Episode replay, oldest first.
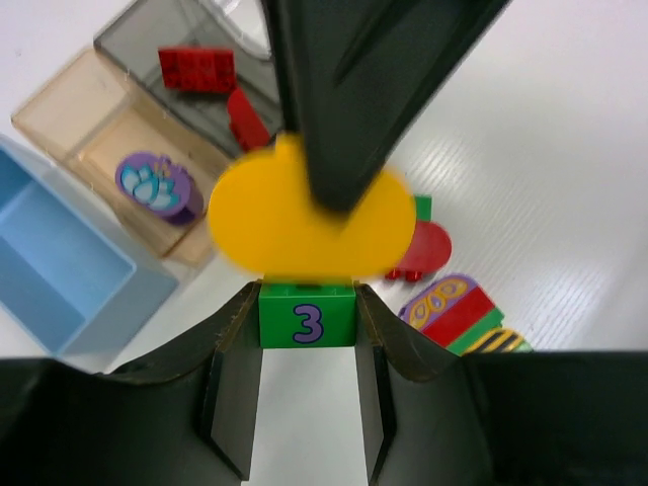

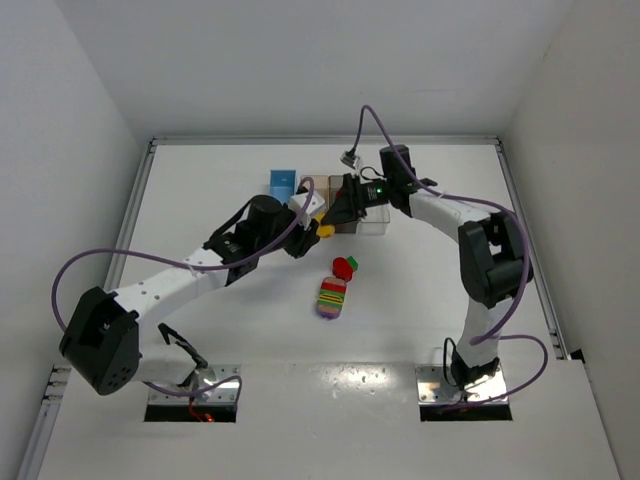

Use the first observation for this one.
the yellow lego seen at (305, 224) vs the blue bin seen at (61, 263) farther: the blue bin
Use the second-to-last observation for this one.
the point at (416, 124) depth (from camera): 13.4 in
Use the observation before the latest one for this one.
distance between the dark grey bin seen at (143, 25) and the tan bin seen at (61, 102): 3.5 in
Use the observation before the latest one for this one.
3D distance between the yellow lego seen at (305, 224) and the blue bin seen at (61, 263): 11.5 in
